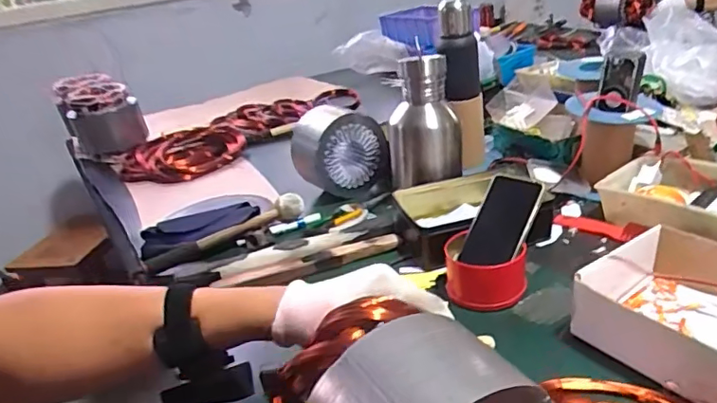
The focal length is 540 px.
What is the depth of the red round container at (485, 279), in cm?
70.2
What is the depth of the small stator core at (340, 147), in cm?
100.9
